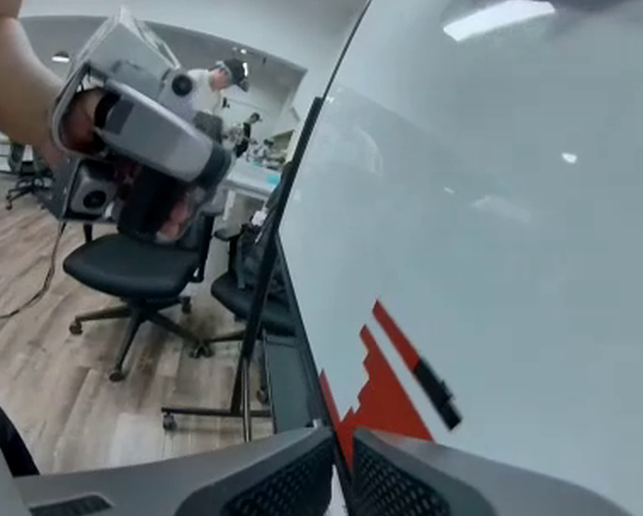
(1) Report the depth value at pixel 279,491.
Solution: 2.4 in
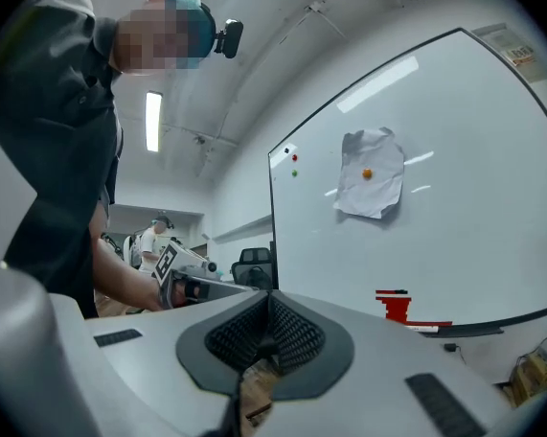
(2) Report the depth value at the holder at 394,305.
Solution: 12.1 in
